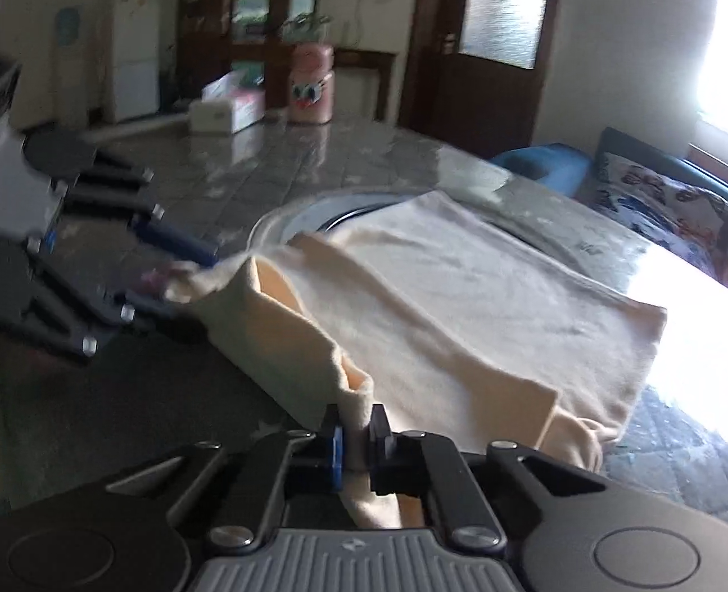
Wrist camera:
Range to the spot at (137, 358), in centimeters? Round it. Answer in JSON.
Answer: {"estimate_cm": 21}
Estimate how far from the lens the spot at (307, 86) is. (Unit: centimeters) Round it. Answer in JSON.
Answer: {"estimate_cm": 68}
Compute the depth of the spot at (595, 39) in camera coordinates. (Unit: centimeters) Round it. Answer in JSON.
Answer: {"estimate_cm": 148}
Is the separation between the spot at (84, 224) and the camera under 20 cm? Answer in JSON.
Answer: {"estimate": false}
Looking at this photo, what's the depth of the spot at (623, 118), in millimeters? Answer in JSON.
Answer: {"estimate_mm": 1546}
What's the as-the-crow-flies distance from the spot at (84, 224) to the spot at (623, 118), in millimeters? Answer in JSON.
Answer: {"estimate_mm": 2066}
